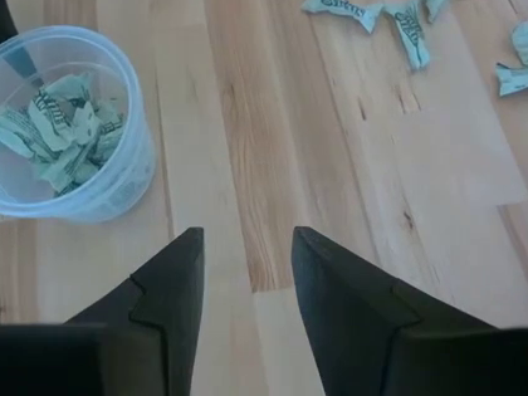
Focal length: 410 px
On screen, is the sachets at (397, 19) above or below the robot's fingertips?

Above

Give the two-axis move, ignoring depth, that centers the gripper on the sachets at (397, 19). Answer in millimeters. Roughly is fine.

Right 122 millimetres, then up 56 millimetres

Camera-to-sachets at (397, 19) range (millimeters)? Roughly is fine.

About 285 millimetres

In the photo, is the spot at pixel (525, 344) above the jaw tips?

No

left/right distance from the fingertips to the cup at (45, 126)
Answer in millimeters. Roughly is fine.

Left 104 millimetres

